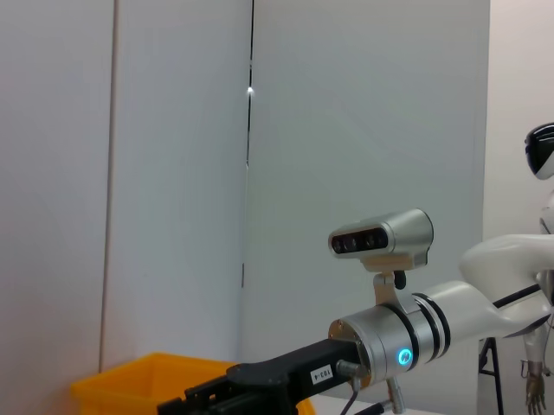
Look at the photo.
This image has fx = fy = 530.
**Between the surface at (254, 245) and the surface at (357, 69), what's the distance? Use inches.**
Roughly 14.3 in.

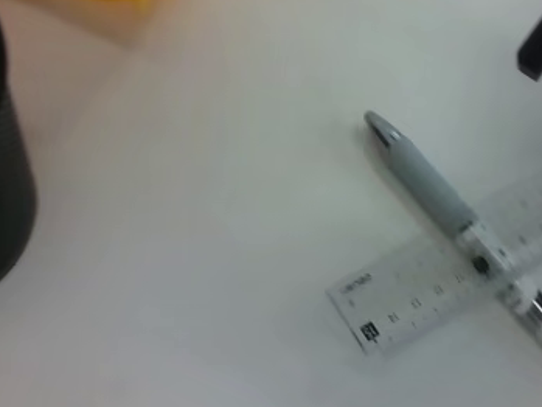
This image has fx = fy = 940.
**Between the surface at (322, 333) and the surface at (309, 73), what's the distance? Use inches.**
Roughly 4.0 in.

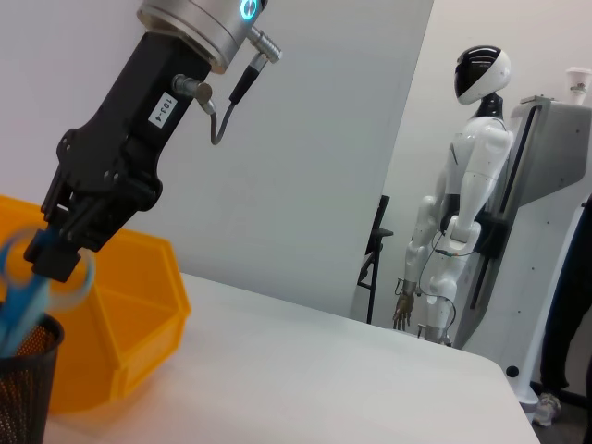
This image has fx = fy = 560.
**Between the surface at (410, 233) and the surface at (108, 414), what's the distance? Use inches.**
Roughly 92.2 in.

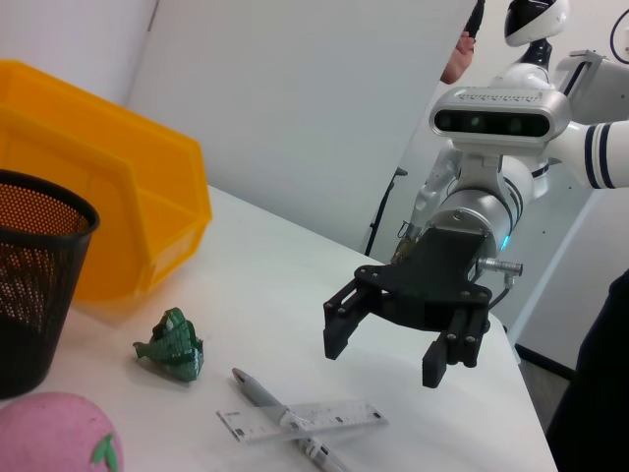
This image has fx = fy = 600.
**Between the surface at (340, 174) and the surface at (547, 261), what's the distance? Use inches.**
Roughly 56.2 in.

